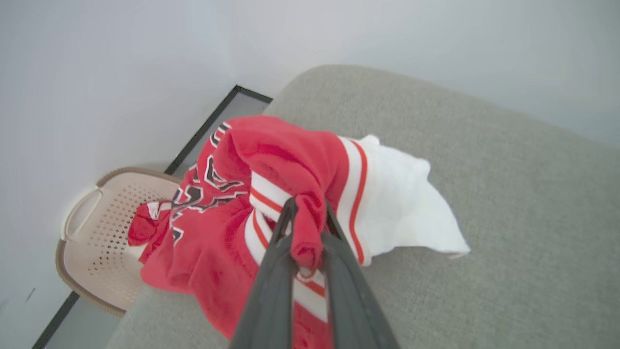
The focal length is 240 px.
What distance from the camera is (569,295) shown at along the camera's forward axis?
166 mm

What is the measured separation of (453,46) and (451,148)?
168 mm

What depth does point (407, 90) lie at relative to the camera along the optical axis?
0.287 metres

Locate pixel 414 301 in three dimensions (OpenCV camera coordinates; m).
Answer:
(0.078, 0.100, 0.176)

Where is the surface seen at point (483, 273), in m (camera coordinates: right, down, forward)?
(0.135, 0.081, 0.181)

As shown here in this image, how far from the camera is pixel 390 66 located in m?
0.386

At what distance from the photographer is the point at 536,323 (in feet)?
0.529

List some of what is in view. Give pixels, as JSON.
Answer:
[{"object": "pale perforated basket", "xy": [97, 228]}, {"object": "garment", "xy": [271, 150]}]

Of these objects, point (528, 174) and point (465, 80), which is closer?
point (528, 174)

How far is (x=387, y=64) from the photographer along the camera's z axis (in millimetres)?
386

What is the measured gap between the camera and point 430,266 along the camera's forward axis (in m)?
0.187

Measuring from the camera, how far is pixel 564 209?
0.650ft

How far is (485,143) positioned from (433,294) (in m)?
0.160

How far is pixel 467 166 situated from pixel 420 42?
7.95 inches

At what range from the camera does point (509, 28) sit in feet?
0.870

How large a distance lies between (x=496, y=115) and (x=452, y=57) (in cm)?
11.8

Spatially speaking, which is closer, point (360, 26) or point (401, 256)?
point (401, 256)

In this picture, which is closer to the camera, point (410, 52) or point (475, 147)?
point (475, 147)
